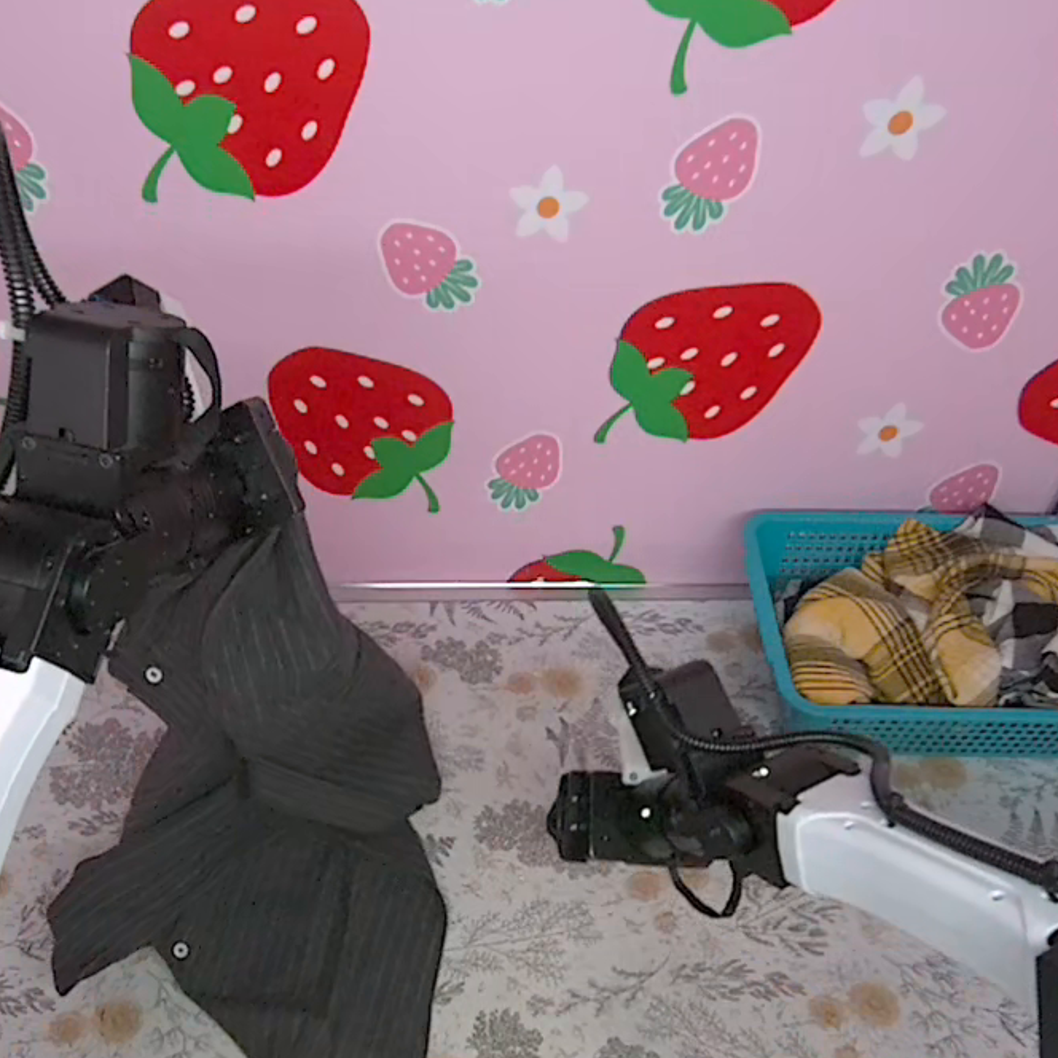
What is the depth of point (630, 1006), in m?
0.943
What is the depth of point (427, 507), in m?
1.191
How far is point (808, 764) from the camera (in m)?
0.686
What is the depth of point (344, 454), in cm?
115.0
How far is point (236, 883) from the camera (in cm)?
98.4
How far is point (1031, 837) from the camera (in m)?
1.048
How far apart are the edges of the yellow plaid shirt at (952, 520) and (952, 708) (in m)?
0.225
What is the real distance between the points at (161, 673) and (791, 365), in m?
0.641
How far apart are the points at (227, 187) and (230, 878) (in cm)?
56.3
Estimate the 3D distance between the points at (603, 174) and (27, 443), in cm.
62.4
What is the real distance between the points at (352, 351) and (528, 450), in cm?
20.3
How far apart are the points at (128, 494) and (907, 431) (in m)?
0.871
